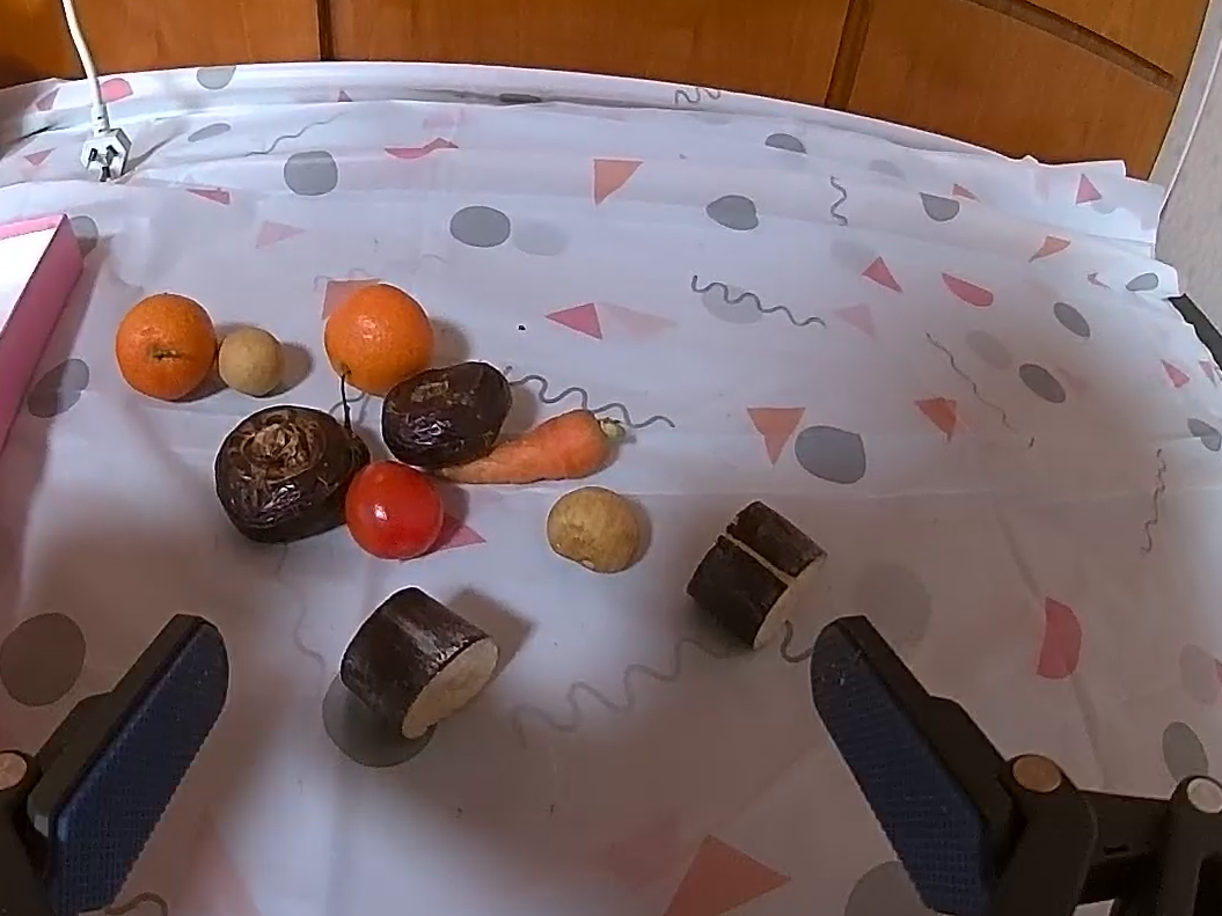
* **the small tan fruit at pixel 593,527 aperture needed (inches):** 1
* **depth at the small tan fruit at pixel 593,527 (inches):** 8
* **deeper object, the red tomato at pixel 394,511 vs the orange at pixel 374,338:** orange
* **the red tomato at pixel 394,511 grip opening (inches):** 1
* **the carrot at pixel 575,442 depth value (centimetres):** 23
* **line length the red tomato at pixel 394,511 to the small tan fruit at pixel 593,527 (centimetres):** 6
